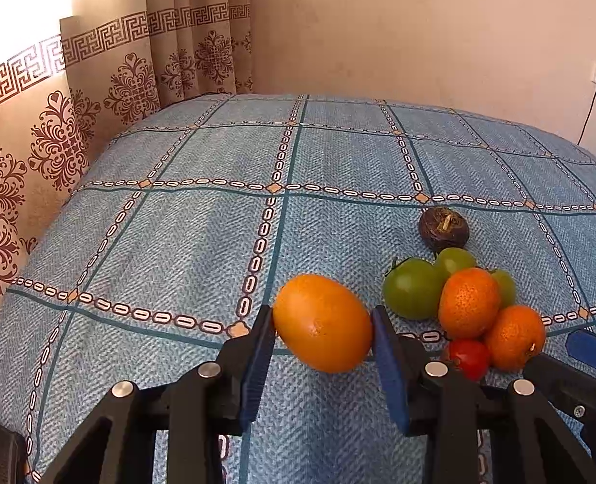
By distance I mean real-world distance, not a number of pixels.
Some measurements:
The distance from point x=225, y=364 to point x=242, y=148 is 24 centimetres.
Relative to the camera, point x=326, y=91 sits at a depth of 100 centimetres.
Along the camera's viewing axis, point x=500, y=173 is 27 centimetres out.
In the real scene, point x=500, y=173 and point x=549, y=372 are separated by 26 centimetres, point to point.
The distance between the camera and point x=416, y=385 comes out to 7 centimetres.
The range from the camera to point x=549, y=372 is 8 centimetres.
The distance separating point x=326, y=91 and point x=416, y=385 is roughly 111 centimetres.
